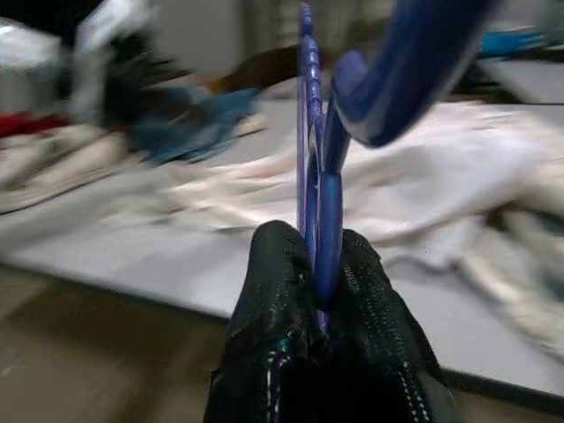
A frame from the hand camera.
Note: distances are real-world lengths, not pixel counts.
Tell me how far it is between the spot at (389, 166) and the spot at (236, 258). Approx. 151 millimetres
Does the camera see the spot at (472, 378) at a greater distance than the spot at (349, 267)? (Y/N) Y
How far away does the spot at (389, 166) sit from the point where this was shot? Approx. 292 millimetres
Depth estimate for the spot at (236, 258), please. Approx. 318 millimetres
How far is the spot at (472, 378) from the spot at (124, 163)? Approx. 532 millimetres
